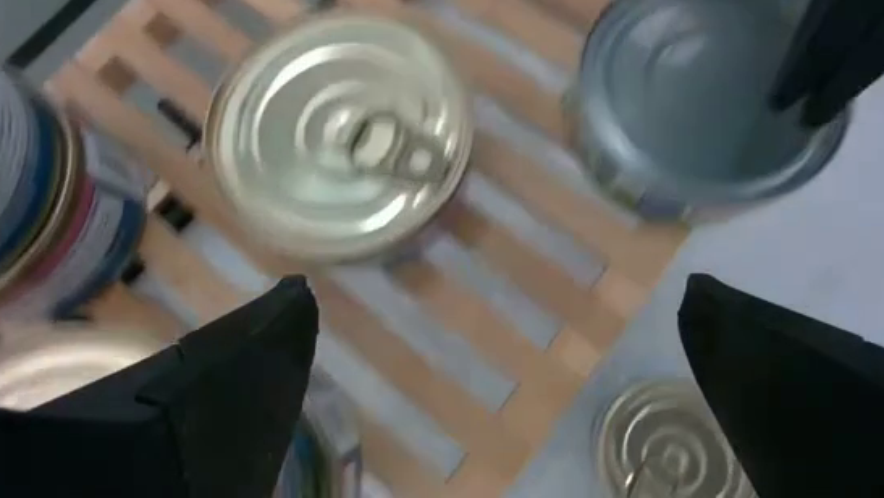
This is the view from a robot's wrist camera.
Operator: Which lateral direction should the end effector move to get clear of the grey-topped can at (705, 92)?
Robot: left
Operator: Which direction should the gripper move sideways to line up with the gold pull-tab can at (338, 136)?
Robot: left
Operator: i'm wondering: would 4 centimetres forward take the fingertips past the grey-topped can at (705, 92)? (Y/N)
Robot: N
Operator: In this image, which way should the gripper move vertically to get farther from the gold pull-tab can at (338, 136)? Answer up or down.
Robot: down
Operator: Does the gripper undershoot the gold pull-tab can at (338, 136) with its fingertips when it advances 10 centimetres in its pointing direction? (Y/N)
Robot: N
